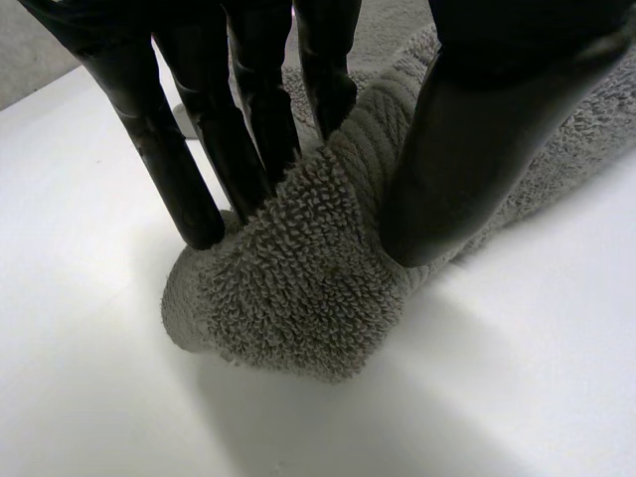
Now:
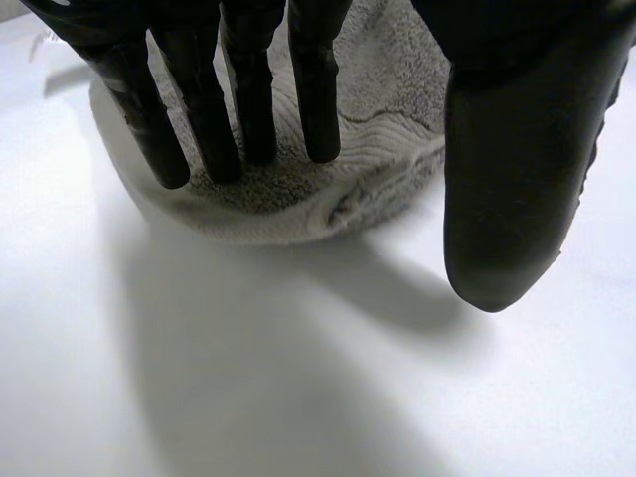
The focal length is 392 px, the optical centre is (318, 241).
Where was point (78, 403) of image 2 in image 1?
out of view
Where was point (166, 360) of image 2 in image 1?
out of view
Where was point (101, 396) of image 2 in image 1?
out of view
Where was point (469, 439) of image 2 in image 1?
out of view
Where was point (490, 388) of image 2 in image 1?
out of view
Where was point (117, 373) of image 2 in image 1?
out of view
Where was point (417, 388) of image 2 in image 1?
out of view
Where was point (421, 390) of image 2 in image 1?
out of view
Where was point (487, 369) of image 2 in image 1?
out of view
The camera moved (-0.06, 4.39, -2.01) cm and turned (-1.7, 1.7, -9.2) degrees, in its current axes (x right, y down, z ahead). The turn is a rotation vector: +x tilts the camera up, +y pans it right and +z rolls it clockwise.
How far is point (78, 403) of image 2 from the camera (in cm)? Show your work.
Same point in image 1: out of view, so can't triangulate
Depth by eye ~ 15.5 cm
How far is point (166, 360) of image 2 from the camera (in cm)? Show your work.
Same point in image 1: out of view, so can't triangulate
Depth by eye ~ 16.0 cm
